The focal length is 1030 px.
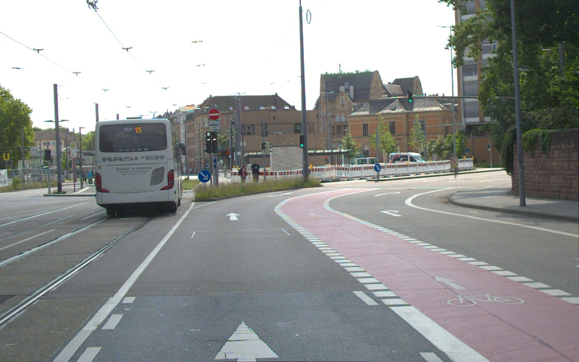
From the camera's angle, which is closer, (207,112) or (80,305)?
(80,305)

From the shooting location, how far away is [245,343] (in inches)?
346

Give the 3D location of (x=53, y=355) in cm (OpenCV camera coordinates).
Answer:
(-192, 145, 846)

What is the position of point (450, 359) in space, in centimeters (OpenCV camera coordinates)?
(125, 139, 795)

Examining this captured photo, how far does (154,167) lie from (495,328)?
24960 millimetres

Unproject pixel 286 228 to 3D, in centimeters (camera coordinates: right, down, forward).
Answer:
(-4, 126, 2546)

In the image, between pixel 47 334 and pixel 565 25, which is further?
pixel 565 25

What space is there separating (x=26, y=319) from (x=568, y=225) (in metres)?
15.9

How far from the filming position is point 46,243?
2233 cm

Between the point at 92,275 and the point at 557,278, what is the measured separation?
659 centimetres

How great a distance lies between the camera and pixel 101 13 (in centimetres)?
2374

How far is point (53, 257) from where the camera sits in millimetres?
18611

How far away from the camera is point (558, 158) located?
1458 inches

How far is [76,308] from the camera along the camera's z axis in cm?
1145

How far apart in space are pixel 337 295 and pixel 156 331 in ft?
9.79

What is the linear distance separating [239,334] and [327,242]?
1091 cm

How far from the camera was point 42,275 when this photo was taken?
50.4 feet

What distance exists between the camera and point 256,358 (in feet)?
26.7

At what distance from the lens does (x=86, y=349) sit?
8694 mm

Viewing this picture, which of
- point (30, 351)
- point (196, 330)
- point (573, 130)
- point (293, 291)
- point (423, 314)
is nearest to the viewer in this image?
point (30, 351)

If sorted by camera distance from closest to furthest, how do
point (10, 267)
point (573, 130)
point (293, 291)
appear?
point (293, 291), point (10, 267), point (573, 130)

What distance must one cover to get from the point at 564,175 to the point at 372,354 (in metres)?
29.8

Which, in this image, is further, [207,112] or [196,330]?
[207,112]
